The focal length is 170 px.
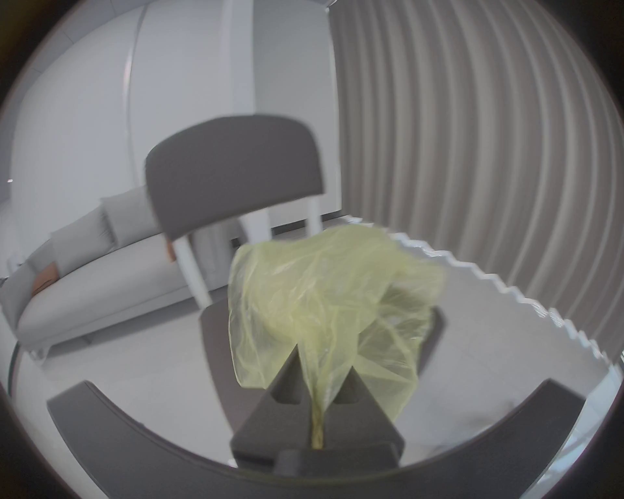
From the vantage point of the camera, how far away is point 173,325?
2.492ft

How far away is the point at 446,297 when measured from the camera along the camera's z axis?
0.716 m

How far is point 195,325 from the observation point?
76.1 centimetres

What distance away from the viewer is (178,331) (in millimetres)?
722

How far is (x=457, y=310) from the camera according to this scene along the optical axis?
63.3 cm

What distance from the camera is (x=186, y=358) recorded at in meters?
0.586

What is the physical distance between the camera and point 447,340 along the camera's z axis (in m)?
0.526

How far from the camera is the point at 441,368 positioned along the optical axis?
0.441m
